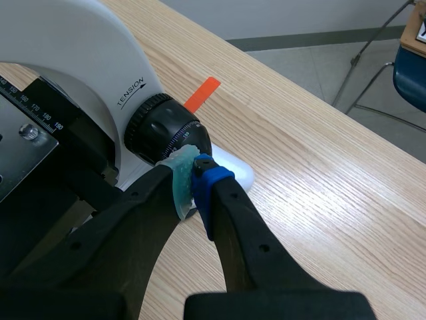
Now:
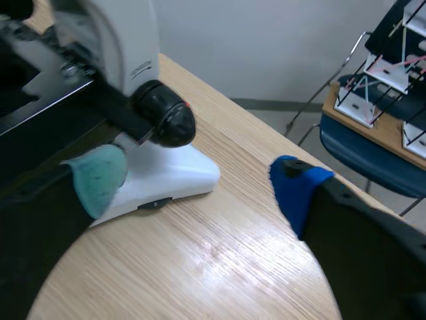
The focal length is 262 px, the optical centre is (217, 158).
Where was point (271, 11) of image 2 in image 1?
out of view
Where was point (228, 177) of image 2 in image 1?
[267, 172]
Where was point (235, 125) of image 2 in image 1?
[275, 103]
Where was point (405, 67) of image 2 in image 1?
out of view
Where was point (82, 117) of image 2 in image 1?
[55, 195]
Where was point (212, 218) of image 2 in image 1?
hidden
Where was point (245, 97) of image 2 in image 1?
[300, 33]
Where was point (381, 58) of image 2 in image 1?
out of view
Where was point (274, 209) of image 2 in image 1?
[321, 207]
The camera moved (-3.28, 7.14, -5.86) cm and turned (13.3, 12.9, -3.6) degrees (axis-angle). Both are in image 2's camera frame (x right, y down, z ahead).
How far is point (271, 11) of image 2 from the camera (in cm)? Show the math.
In image 1: out of view, so can't triangulate
Estimated depth ≈ 118.4 cm
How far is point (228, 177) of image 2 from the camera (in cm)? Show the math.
In image 1: (267, 172)
Lens distortion: small
Without the rotation = (267, 172) rotated by (-13.3, -12.9, 3.6) degrees = (205, 236)
Parallax in y = 236 - 177 = 59 px
Pixels from centre = 236 - 158 = 78 px
Depth = (focal length * move down - pixels from centre * move ahead) / parallax = (262 * 7.14 - 78 * (-5.86)) / 59 = (1870.68 - (-457.08)) / 59 = 2327.76 / 59 = 39.5 cm
